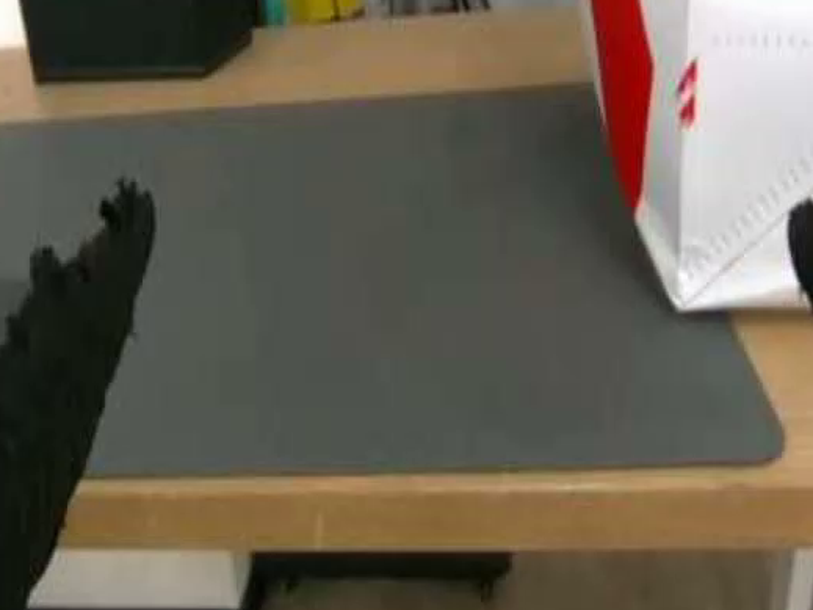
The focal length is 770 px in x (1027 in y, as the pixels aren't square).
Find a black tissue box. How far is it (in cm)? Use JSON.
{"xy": [132, 13], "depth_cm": 75.9}
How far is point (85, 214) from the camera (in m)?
0.522
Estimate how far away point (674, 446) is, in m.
0.306
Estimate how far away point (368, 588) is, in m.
1.330
